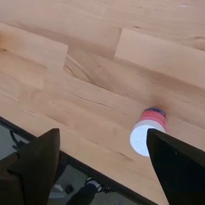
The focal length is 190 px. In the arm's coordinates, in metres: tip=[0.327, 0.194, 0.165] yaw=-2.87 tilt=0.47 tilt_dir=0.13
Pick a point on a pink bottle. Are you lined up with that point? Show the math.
Pink bottle: at (141, 138)
Spot straight below the gripper: (152, 85)
Error right in the picture ≈ 0.005 m, after correcting for the viewing angle (in raw pixels, the point is left of the landing spot)
Error up in the picture ≈ -0.046 m
Picture right, in the arm's axes = (cos(yaw), sin(yaw)) = (cos(-2.87), sin(-2.87)) = (-0.963, -0.268)
Picture up, in the arm's axes = (-sin(yaw), cos(yaw)) = (0.268, -0.963)
Move = error right × picture right + error up × picture up = 0.005 × (-0.963, -0.268) + (-0.046) × (0.268, -0.963) = (-0.017, 0.043) m
Target = tip + move = (0.327, 0.194) + (-0.017, 0.043) = (0.310, 0.237) m
Length of the move = √((-0.017)² + 0.043²) = 0.046 m
Lined up (within 0.02 m)? 0.046 ≥ 0.02, so no
